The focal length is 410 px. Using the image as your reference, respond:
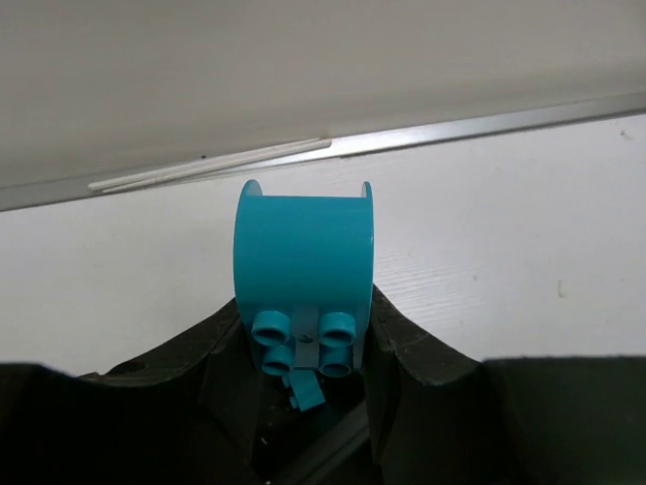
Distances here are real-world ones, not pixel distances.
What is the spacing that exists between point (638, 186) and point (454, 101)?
23.3cm

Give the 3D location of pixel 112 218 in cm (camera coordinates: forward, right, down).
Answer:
(36.4, -19.0, -2.1)

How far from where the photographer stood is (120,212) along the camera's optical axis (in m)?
0.37

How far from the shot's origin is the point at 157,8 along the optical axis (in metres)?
0.27

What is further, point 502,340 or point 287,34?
point 502,340

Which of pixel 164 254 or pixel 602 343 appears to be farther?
pixel 602 343

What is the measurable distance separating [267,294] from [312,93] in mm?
306

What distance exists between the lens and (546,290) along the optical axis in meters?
0.40

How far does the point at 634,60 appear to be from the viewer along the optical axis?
1.420ft

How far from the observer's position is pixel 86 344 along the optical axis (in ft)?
1.09

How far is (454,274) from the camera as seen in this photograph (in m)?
0.39

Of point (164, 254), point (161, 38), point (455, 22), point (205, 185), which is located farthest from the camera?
point (205, 185)

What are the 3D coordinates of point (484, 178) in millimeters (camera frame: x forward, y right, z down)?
(425, 171, -68)

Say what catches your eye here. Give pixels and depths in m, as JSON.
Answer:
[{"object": "cyan lego", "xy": [303, 251], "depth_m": 0.097}]

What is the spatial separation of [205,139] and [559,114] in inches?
15.88

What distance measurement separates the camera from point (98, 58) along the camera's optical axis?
0.925 feet

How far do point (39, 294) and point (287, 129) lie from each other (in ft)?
0.88

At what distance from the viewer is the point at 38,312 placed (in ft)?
1.10
